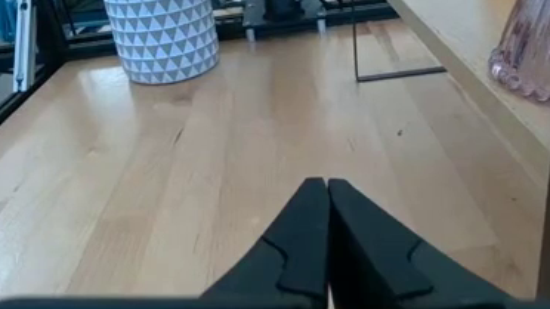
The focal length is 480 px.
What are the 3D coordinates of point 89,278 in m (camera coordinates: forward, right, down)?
(0.327, -0.122, 0.081)

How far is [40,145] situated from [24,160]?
1.12 inches

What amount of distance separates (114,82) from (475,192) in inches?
18.46

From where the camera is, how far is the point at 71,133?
517 millimetres

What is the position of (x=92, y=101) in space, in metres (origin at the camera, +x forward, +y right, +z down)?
(0.585, -0.221, -0.065)

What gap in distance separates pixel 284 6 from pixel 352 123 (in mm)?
313

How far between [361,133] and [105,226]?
0.23 metres

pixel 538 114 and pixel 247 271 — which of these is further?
pixel 538 114

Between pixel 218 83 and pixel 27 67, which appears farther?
pixel 27 67

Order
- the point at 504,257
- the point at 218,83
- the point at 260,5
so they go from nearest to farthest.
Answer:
1. the point at 504,257
2. the point at 218,83
3. the point at 260,5

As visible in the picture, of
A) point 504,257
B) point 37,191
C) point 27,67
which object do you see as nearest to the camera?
point 504,257

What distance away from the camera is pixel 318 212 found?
88mm

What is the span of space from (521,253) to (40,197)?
37.3 cm

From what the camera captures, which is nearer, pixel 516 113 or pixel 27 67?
pixel 516 113

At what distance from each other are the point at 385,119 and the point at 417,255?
1.298 feet

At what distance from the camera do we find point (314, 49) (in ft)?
2.08

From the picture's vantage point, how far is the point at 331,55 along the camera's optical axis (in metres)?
0.60

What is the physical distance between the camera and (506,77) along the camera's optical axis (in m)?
0.18

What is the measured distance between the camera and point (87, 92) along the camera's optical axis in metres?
0.61

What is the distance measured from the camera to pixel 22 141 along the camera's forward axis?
1.705ft

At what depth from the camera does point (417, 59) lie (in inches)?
22.02

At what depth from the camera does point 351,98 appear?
501 mm

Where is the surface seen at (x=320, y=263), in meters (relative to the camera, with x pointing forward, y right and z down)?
(0.069, 0.006, 0.015)
